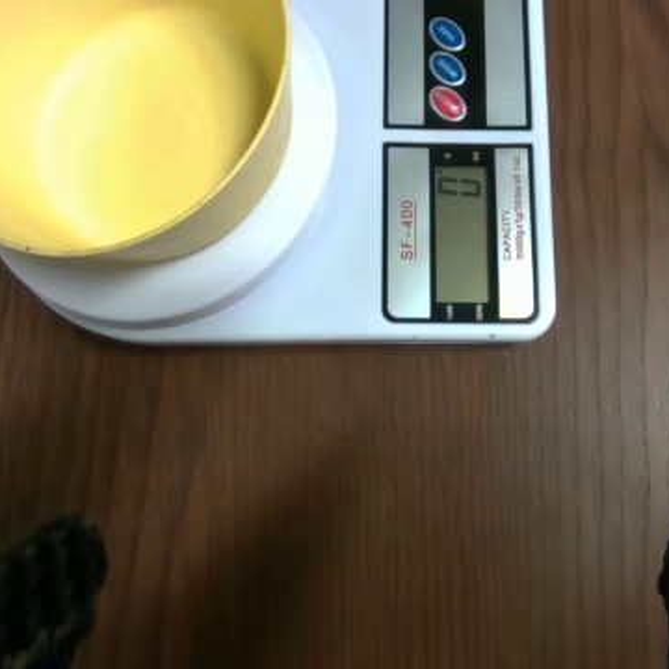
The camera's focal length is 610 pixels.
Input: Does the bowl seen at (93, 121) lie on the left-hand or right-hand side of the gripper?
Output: left
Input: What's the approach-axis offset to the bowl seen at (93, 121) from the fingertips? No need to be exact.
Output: 6 in
